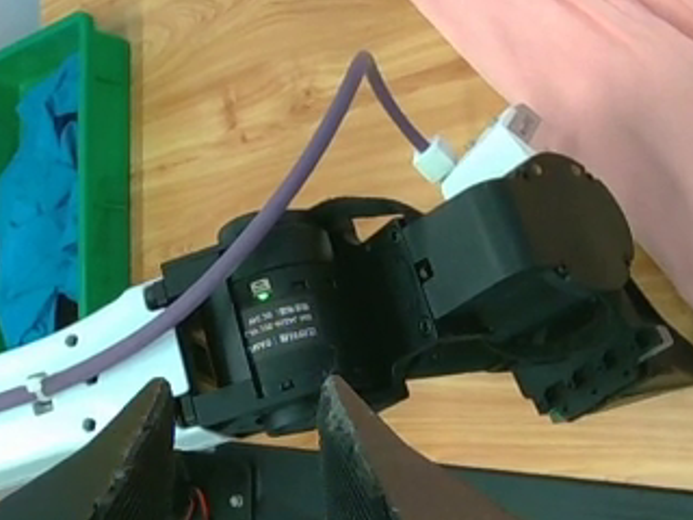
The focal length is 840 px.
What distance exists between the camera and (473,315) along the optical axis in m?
0.31

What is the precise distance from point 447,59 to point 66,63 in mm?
451

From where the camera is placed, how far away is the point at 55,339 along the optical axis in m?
0.32

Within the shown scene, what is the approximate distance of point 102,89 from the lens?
2.601ft

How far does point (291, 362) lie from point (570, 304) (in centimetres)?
10.5

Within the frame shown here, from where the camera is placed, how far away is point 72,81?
0.82 m

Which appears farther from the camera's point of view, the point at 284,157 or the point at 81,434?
the point at 284,157

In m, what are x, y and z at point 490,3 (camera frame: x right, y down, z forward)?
(0.092, -0.166, 0.559)

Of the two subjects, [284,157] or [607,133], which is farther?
[284,157]

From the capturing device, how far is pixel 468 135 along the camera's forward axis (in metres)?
0.57

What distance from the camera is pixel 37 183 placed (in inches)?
33.17

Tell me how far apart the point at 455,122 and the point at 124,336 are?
0.33 meters

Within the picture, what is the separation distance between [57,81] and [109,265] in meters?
0.22

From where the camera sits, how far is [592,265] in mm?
308

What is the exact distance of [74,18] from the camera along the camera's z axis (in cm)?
79.0

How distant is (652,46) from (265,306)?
306mm

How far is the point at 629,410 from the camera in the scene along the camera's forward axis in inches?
19.62

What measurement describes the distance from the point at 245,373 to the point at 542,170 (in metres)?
0.13

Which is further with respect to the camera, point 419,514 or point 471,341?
point 471,341

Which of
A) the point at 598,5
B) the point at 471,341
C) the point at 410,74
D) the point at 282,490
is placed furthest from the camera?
the point at 282,490

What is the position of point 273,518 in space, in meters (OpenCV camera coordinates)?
(-0.059, 0.209, 0.670)

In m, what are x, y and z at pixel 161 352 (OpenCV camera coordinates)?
(-0.070, 0.035, 0.309)

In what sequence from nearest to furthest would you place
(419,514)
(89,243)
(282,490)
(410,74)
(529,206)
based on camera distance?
(419,514)
(529,206)
(410,74)
(282,490)
(89,243)
